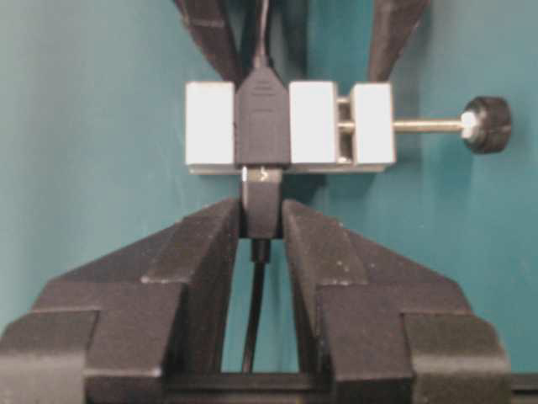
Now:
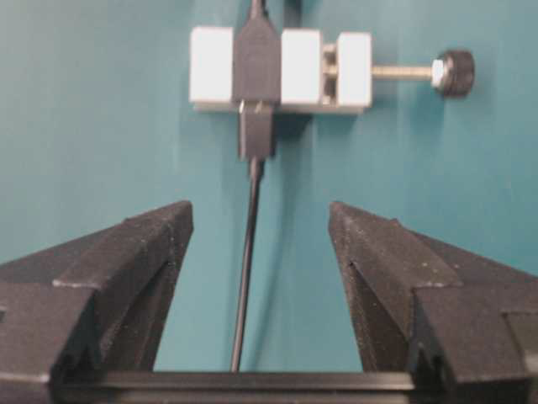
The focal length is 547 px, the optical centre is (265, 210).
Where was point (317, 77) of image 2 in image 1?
[331, 132]
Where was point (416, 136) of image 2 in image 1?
[446, 194]
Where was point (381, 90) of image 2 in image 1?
[405, 145]
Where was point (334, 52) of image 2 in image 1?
[348, 105]
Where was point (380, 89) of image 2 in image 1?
[404, 144]
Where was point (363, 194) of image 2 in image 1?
hidden
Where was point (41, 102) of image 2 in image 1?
[19, 169]
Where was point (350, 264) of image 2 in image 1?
on the gripper
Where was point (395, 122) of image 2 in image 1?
[421, 179]
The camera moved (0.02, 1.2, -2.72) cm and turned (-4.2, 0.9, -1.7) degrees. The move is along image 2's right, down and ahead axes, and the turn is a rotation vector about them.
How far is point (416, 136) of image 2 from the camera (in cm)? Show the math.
Match in image 1: (446, 194)
Lens distortion: small
Corrected for the turn = (446, 194) rotated by (4.2, -0.9, 1.7) degrees = (438, 159)
Shift in y = 159 − 136 = 23 px
Pixels from centre = 159 − 210 = -51 px
Depth = (focal length × move down − pixels from centre × move ahead) / shift = (547 × 1.2 − (-51) × (-2.72)) / 23 = (656.4 − 138.72) / 23 = 517.68 / 23 = 22.5 cm
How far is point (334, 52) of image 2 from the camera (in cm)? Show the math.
Match in image 1: (348, 105)
Lens distortion: small
Corrected for the turn = (348, 105) rotated by (4.2, -0.9, 1.7) degrees = (344, 65)
Shift in y = 65 − 52 = 13 px
Pixels from centre = 65 − 210 = -145 px
Depth = (focal length × move down − pixels from centre × move ahead) / shift = (547 × 1.2 − (-145) × (-2.72)) / 13 = (656.4 − 394.4) / 13 = 262 / 13 = 20.2 cm
